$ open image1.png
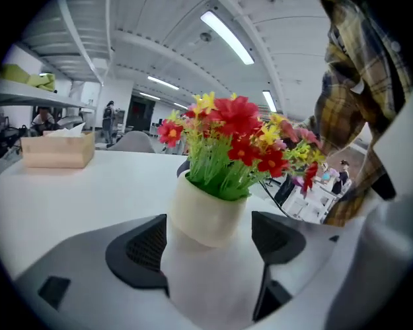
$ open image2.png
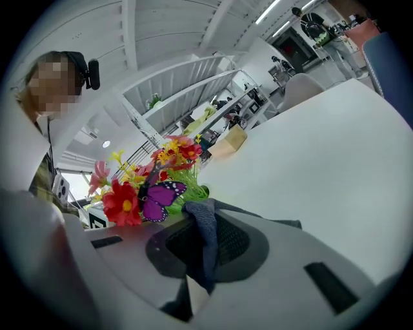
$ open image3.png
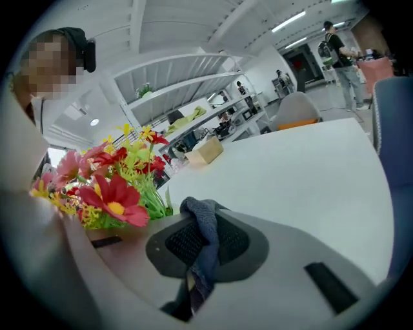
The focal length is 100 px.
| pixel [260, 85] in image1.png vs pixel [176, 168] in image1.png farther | Pixel [260, 85] in image1.png. |
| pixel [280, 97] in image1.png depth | 2.16 m. |
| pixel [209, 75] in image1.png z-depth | 2.54 m. |
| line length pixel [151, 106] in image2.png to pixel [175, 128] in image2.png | 7.09 m. |
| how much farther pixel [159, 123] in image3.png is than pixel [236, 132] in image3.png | 5.27 m. |
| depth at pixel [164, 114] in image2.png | 0.99 m. |
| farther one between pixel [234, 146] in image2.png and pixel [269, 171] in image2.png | Pixel [234, 146] in image2.png. |
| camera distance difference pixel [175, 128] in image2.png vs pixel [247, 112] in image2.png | 5.81 m. |
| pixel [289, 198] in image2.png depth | 0.11 m. |
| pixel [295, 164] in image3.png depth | 0.15 m. |
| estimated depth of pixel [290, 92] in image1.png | 1.89 m. |
